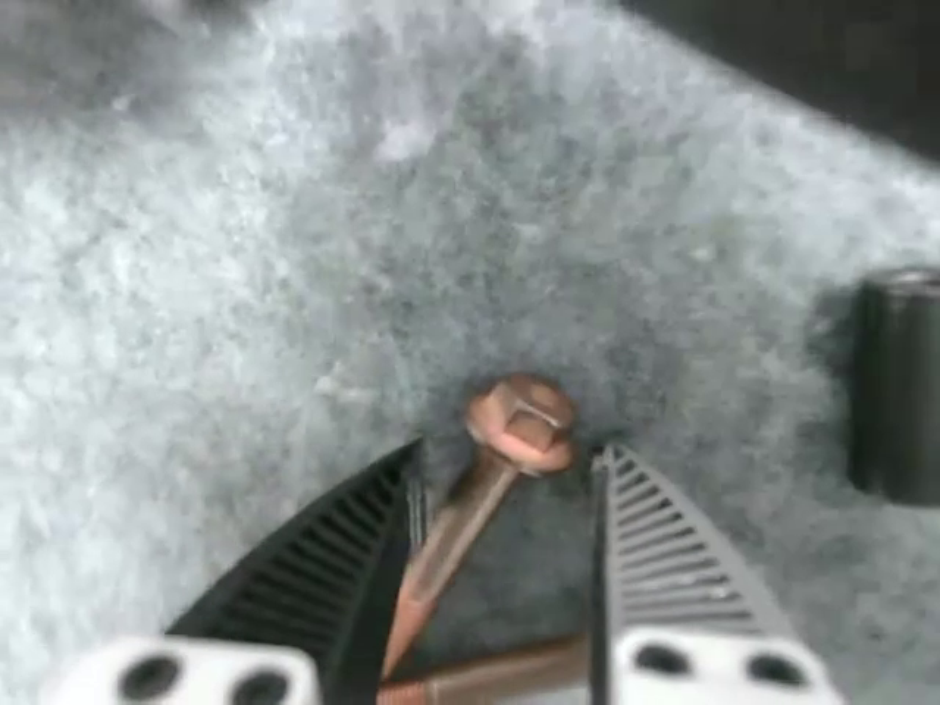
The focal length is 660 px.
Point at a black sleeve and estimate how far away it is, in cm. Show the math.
Location: (896, 384)
Edge pixels: (893, 270), (893, 501)
Apparent size = 501 - 270 = 231 px
Physical size ≈ 4.0 cm
Depth = focal length × physical size / apparent size = 660 × 4.0 / 231 = 11.4 cm
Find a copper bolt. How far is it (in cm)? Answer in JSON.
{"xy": [470, 516], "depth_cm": 13.0}
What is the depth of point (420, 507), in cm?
12.9
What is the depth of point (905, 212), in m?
0.113
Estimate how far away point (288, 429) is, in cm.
14.4
